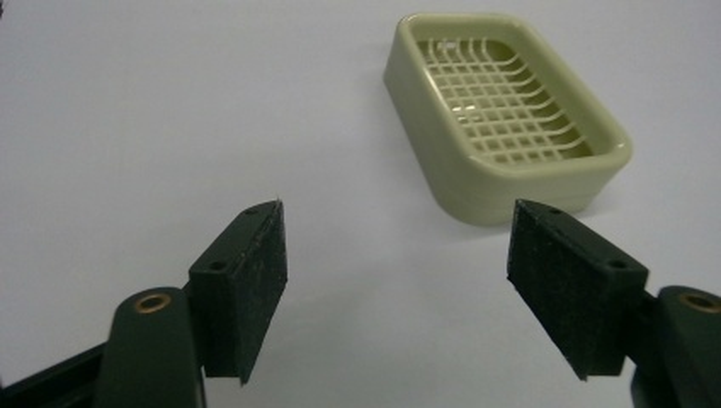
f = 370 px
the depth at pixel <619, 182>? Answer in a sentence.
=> It's 19.2 cm away.
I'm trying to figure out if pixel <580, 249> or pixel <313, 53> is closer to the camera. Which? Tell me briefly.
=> Looks like pixel <580, 249>.
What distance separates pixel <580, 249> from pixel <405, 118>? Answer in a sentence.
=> My estimate is 13.4 cm.
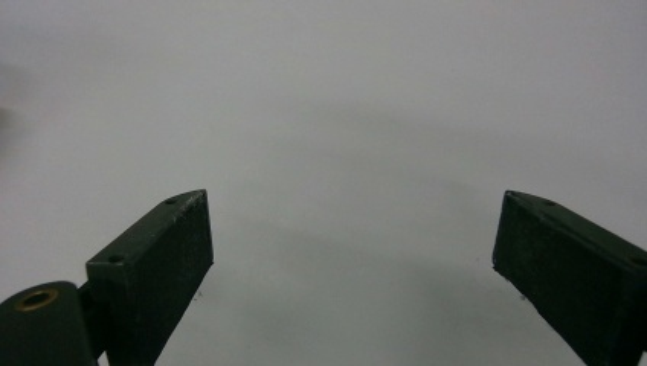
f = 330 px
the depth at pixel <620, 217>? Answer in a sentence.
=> It's 12.9 cm away.
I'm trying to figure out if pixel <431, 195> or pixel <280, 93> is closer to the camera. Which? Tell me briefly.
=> Looks like pixel <431, 195>.
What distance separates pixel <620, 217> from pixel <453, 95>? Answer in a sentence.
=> My estimate is 8.5 cm.
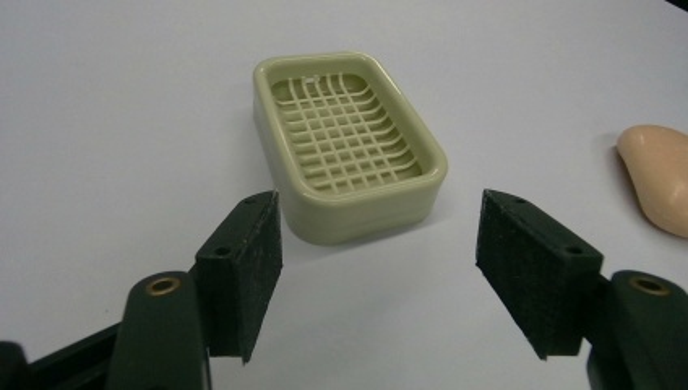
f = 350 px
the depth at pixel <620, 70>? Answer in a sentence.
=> It's 33.5 cm away.
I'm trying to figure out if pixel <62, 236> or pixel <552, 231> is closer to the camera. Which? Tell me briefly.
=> Looks like pixel <552, 231>.
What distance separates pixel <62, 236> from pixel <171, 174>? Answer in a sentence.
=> My estimate is 5.8 cm.
